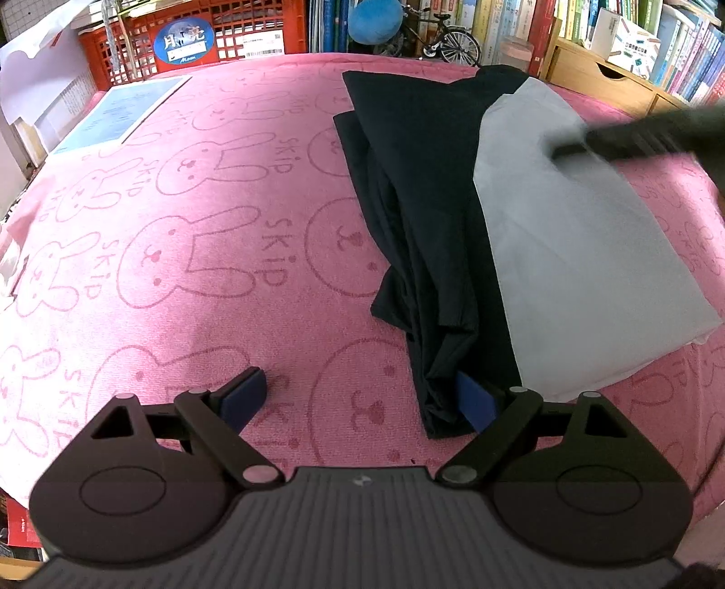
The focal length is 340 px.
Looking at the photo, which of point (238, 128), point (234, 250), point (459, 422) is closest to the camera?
point (459, 422)

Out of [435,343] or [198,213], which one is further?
[198,213]

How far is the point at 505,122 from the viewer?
0.191m

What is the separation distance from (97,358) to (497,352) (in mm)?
211

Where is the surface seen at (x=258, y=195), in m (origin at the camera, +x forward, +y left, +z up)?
(0.219, 0.070, 0.067)

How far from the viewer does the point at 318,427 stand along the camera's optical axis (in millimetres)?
141

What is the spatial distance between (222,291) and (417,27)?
17.33 inches

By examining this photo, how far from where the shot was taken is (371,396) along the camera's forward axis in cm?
14.9

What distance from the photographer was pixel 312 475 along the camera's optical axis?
61mm

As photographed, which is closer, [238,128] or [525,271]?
[525,271]

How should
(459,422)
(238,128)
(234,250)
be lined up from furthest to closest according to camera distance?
(238,128), (234,250), (459,422)

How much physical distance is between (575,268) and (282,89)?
0.332 meters

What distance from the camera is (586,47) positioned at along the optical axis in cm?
35.8

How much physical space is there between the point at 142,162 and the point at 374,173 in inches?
8.52

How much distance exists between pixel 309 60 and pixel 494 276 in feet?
1.261

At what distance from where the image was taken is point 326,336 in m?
0.165

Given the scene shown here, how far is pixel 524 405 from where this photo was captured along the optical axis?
0.274ft

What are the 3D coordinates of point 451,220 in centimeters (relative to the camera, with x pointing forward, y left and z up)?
(15.5, -4.3, 3.5)

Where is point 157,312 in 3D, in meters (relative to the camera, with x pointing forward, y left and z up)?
(0.168, 0.115, -0.011)

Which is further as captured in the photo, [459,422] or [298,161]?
[298,161]

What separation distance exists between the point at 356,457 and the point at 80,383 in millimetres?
160

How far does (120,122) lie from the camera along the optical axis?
0.973 ft

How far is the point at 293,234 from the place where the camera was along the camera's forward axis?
0.200 meters
